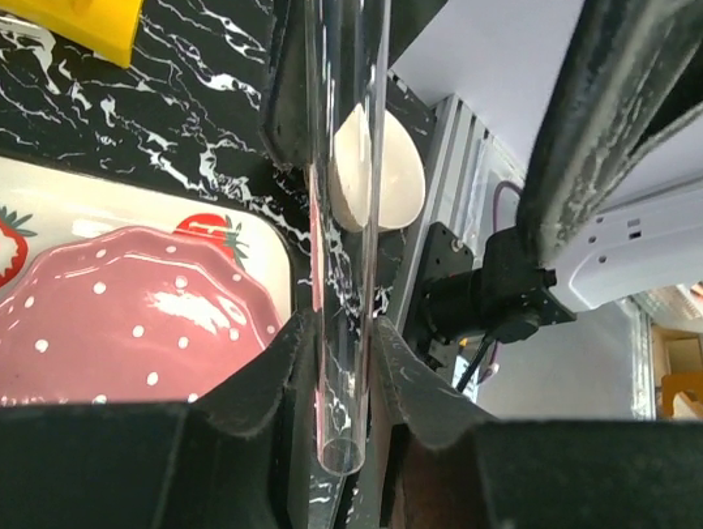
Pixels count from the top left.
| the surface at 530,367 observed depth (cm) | 62 |
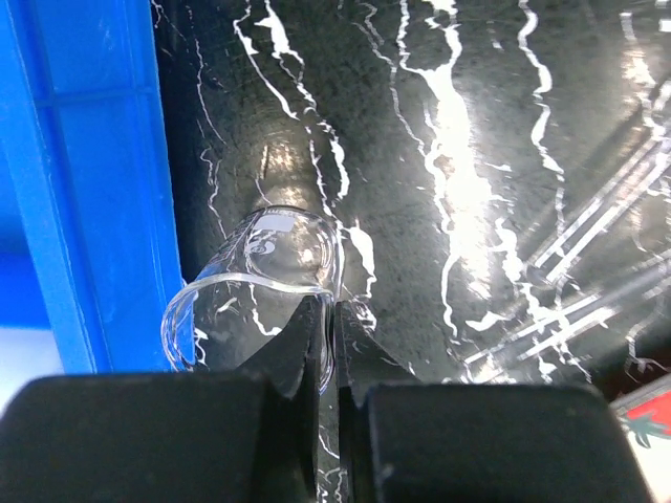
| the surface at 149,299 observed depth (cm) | 17 |
